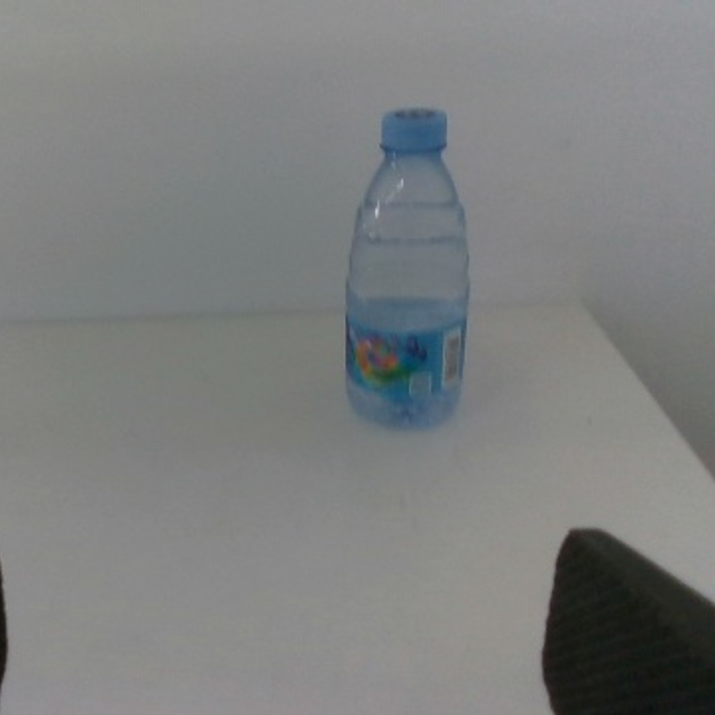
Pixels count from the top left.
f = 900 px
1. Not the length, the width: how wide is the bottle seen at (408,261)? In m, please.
0.061
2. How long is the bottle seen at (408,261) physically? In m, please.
0.169
